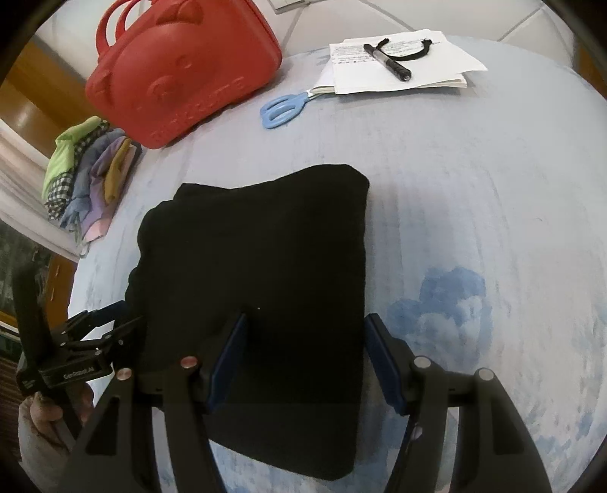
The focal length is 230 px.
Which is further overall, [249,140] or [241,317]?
[249,140]

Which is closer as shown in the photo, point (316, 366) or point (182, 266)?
point (316, 366)

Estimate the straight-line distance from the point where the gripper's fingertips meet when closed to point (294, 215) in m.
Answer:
0.06

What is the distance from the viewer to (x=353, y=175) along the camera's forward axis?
0.469 feet

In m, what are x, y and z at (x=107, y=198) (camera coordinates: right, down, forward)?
(-0.404, -0.121, 0.347)

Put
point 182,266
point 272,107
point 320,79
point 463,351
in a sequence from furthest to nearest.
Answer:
point 272,107 > point 320,79 > point 182,266 > point 463,351

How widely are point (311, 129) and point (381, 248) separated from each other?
0.473ft

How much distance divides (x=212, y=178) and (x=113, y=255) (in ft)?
0.83

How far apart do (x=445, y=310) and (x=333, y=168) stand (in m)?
0.11

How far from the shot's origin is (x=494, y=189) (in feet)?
0.38

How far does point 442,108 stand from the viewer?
0.16 m

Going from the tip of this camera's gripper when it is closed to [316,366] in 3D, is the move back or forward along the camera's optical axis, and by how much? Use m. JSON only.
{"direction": "back", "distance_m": 0.021}

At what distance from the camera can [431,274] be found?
120mm

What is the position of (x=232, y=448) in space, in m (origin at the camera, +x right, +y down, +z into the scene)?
(-0.045, 0.122, 0.106)

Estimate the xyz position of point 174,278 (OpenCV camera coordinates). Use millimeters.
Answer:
(-106, 18, 171)

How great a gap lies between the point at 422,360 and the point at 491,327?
65 millimetres

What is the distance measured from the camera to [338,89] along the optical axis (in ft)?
0.62

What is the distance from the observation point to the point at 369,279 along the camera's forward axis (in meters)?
0.14

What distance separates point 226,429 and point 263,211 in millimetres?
145

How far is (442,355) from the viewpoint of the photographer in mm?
102

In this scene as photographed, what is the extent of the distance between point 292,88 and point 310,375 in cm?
32.7

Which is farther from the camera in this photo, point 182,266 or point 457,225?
point 182,266

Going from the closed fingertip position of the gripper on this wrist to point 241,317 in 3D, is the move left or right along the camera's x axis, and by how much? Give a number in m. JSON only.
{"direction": "left", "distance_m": 0.032}

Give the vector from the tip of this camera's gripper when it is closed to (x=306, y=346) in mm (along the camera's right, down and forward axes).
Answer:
(1, 9, -16)

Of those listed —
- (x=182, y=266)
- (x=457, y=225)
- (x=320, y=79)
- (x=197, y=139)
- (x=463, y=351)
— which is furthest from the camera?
(x=197, y=139)

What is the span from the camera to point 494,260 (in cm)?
10.5

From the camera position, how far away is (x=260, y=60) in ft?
0.75
